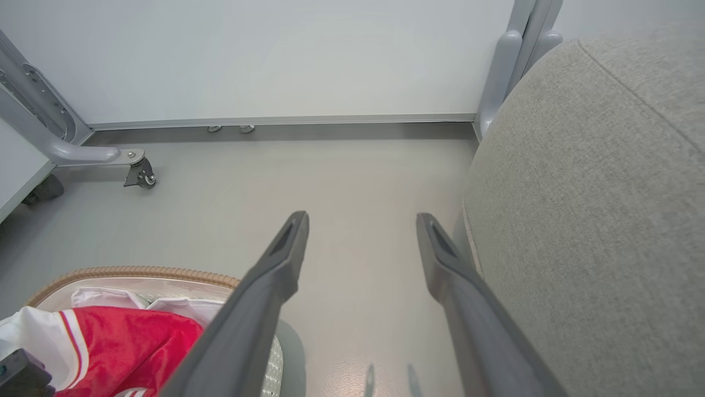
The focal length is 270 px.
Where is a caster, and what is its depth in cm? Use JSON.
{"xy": [140, 175], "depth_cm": 59.3}
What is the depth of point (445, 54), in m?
0.49
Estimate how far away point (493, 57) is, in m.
0.49
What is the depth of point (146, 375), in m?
0.29
